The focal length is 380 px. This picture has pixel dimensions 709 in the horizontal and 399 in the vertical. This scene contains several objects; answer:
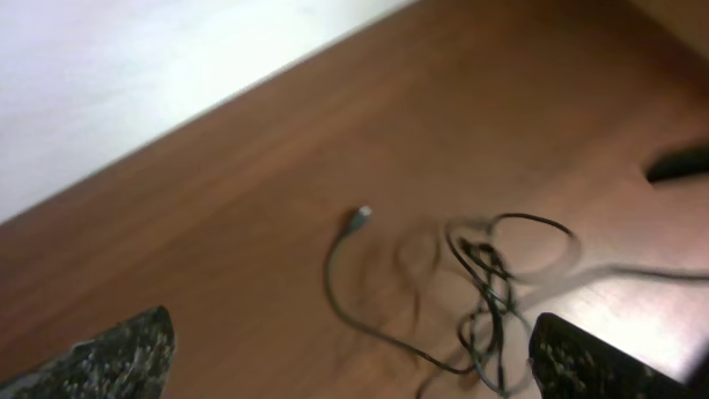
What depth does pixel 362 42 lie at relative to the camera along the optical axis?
2.190 ft

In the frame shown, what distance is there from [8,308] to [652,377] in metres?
0.63

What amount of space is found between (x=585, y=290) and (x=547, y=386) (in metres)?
0.54

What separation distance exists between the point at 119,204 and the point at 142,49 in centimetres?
21.9

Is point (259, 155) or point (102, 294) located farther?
point (259, 155)

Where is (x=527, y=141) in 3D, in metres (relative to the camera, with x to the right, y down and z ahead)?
(0.290, -0.097, 0.621)

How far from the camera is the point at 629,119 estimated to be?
658mm

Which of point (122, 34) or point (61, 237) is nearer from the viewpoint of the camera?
point (122, 34)

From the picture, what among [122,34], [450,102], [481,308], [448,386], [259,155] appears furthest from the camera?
[450,102]

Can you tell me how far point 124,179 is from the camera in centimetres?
53.8

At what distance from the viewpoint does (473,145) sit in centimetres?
60.9

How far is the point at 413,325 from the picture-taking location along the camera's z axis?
499mm

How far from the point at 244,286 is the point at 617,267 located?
0.54 metres

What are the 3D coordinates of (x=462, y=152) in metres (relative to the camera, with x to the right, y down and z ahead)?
(0.173, -0.076, 0.602)

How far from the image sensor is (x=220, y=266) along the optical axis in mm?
506

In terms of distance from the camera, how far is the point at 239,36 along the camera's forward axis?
1.675 feet

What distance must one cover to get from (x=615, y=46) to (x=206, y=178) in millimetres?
796

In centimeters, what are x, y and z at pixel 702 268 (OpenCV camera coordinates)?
(53.5, 10.7, 56.5)

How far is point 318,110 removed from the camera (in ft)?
1.99

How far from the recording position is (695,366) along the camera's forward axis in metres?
0.51

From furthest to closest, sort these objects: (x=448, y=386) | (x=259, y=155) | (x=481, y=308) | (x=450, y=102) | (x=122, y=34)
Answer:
(x=450, y=102)
(x=259, y=155)
(x=481, y=308)
(x=448, y=386)
(x=122, y=34)

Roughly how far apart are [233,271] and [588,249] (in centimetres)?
51.9
